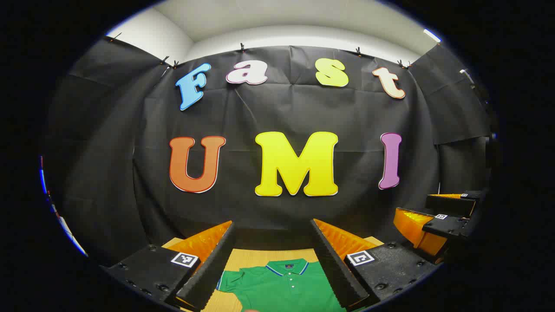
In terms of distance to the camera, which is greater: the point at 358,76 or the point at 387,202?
My answer is the point at 358,76.
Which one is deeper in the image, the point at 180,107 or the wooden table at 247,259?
The point at 180,107 is deeper.
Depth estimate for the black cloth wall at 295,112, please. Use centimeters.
The depth is 53.6 cm.
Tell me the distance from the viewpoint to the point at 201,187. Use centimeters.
Around 50.4 cm.
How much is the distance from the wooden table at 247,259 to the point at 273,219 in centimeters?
approx 23.1 cm
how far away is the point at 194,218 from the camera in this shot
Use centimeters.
Depth: 49.2 cm.
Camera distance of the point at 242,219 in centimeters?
Close to 49.8 cm.
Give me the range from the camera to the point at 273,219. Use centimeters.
Approximately 50.1 cm.
